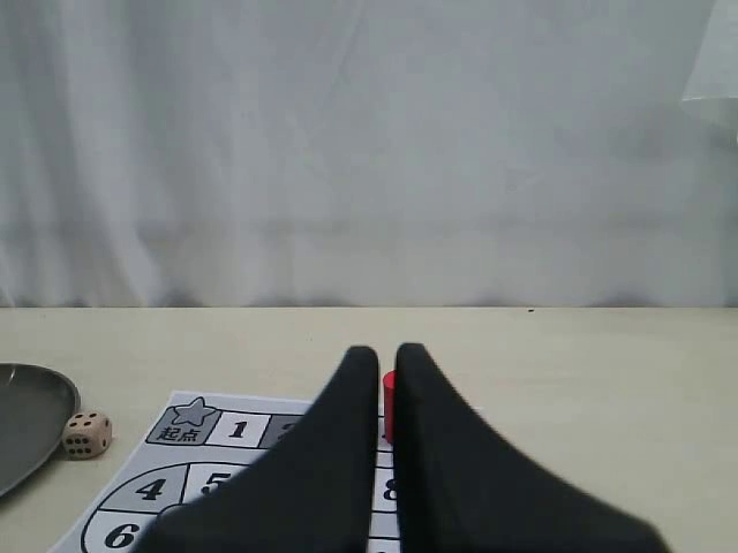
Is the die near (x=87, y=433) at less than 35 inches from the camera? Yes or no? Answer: Yes.
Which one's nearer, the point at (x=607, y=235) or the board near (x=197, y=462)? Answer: The board near (x=197, y=462).
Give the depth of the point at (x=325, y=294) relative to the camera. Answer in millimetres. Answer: 739 millimetres.
